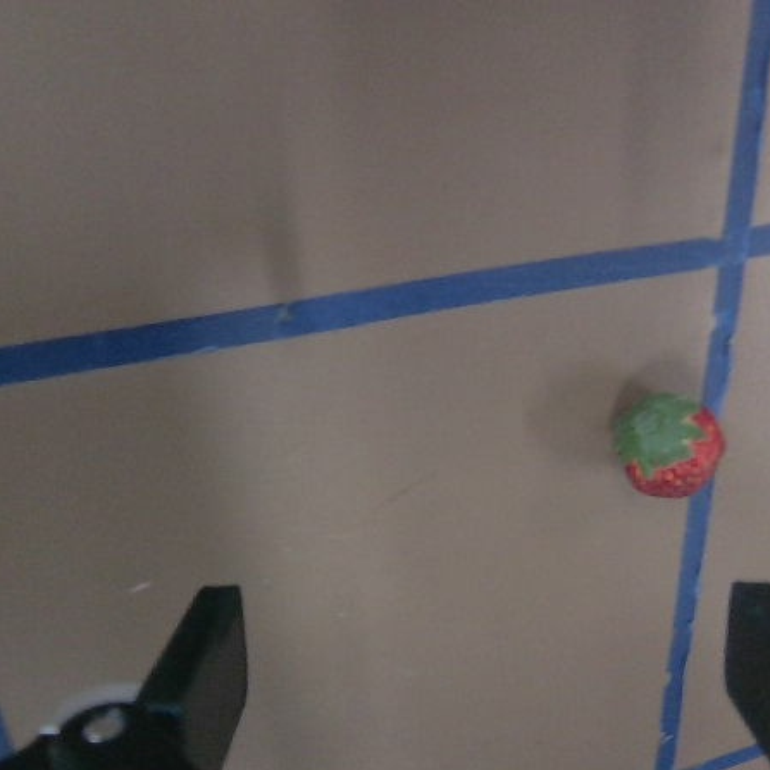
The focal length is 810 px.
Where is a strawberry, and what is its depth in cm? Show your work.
Location: (670, 443)
Edges: (647, 398), (694, 492)
Size in the image = sqrt((694 - 647)^2 + (492 - 398)^2) = 105 px
True size: about 3.1 cm
Distance = focal length * true size / size in the image = 810 * 3.1 / 105 = 23.9 cm
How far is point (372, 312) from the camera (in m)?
0.218
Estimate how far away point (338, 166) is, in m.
0.200
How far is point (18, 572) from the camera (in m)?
0.218
